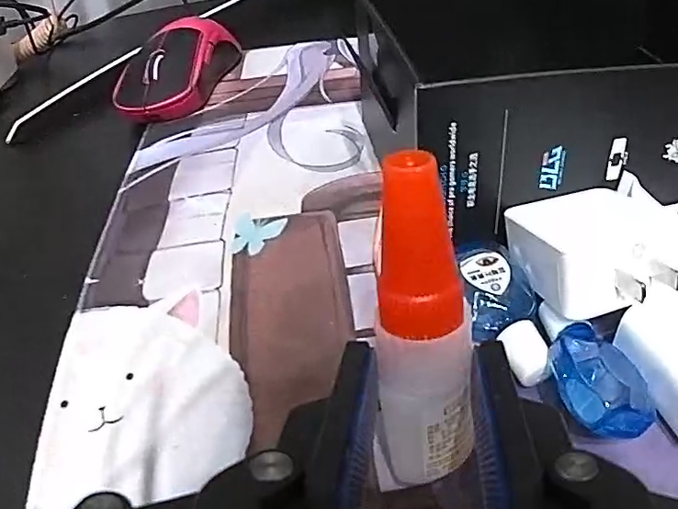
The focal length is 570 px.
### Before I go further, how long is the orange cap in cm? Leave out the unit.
3.6

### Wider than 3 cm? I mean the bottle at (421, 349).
no

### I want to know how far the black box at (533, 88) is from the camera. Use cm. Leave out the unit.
18.1

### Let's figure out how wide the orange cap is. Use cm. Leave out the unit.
1.3

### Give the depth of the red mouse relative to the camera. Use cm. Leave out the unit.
29.8

